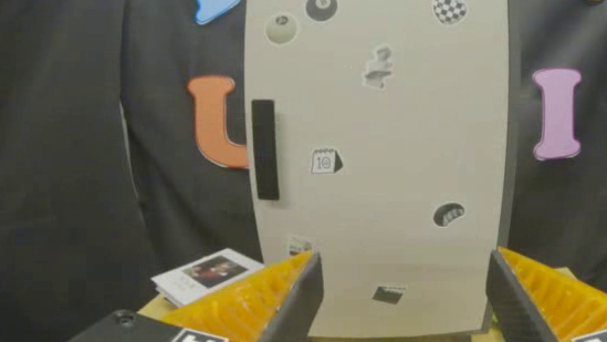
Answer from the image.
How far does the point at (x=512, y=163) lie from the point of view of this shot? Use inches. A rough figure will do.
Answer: about 16 in
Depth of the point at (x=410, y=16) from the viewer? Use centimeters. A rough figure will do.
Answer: about 38 cm
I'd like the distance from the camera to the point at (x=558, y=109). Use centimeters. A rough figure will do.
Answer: about 80 cm
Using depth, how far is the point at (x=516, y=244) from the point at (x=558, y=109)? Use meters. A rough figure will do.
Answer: about 0.50 m
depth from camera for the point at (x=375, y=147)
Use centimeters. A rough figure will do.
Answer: about 44 cm
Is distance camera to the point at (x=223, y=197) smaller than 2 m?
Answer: yes
